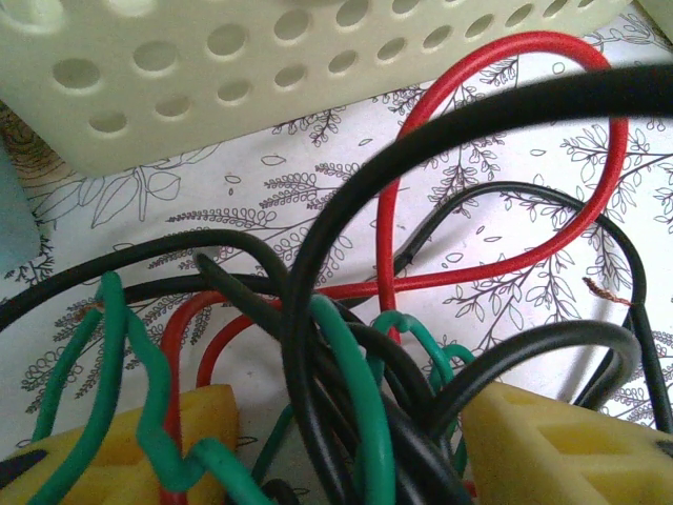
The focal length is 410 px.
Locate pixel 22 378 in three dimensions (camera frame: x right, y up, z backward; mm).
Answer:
(-74, -29, -95)

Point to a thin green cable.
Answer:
(358, 380)

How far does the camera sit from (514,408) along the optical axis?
0.074 meters

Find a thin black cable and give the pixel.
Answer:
[317, 264]

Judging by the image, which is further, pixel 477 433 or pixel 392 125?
pixel 392 125

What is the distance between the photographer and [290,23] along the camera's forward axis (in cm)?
8.7

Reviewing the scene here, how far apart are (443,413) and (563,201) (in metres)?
0.096

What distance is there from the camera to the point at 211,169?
0.389 ft

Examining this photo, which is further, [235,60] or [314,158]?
[314,158]

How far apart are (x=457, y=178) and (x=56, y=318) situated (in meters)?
0.117

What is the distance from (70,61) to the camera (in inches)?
2.88

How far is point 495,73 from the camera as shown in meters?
0.144

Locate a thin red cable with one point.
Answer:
(615, 158)

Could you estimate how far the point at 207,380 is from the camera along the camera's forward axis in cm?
9.8

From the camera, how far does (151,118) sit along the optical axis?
0.096 metres

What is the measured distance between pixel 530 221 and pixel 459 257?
0.028 m

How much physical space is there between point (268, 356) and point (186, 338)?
0.069 feet

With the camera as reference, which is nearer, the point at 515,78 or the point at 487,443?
the point at 487,443

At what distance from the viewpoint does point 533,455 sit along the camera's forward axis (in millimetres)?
60

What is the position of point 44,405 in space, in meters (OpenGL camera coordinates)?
(-0.062, -0.032, -0.086)
